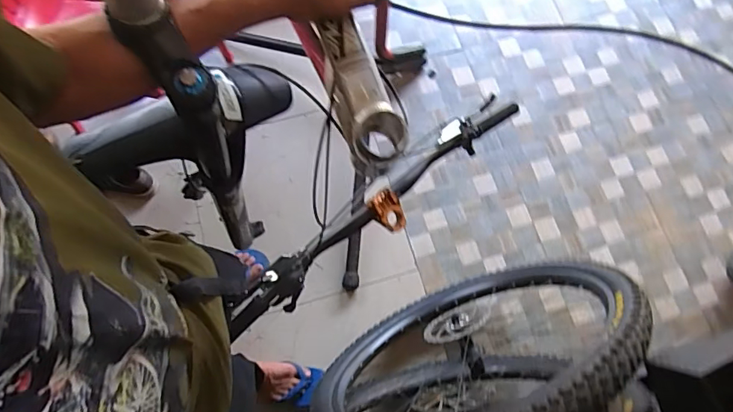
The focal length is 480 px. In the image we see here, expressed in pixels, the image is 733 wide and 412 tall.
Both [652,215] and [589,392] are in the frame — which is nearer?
[589,392]

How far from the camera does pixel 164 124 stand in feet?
1.930

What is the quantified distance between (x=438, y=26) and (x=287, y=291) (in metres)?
1.224

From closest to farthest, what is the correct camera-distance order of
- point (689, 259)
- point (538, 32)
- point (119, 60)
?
point (119, 60) < point (689, 259) < point (538, 32)

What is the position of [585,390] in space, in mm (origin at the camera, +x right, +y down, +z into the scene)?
(322, 271, 696)

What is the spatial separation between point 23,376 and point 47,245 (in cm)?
6.5

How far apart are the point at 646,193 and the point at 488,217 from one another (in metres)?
0.529

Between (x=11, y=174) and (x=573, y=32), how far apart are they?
179.9 cm

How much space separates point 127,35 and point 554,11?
1.628 m

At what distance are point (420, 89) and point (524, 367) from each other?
0.932 metres

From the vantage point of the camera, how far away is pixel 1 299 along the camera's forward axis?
0.734 ft

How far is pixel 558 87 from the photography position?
1622 millimetres

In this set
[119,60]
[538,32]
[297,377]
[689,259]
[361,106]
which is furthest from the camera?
[538,32]

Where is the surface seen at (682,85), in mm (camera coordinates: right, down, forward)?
(1096, -419, 1636)

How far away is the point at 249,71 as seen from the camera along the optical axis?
641 millimetres

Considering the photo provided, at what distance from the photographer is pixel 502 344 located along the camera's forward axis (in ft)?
4.409

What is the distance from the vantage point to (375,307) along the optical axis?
1387mm

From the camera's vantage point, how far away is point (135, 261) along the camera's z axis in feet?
1.285

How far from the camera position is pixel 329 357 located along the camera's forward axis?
134.0 cm

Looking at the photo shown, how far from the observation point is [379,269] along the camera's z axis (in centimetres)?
145.2

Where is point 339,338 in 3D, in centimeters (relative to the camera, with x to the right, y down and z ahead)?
(-7.6, 37.6, 136.1)

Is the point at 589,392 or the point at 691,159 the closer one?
the point at 589,392

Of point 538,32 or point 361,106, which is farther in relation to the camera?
point 538,32
